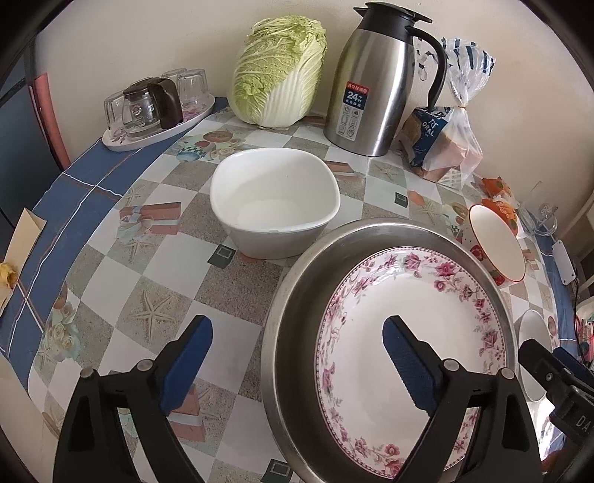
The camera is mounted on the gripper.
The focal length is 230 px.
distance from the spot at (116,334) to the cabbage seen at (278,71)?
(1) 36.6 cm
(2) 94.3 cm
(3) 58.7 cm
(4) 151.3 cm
1
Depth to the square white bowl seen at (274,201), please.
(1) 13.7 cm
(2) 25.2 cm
2
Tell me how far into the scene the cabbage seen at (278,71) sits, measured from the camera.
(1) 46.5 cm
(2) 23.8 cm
2
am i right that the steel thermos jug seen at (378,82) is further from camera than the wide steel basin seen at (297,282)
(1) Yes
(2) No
1
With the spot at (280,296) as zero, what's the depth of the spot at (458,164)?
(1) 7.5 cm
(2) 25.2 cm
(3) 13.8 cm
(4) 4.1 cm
3
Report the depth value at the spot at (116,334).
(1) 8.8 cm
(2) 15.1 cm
2
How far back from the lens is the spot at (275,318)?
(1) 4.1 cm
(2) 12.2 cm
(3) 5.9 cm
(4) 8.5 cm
2
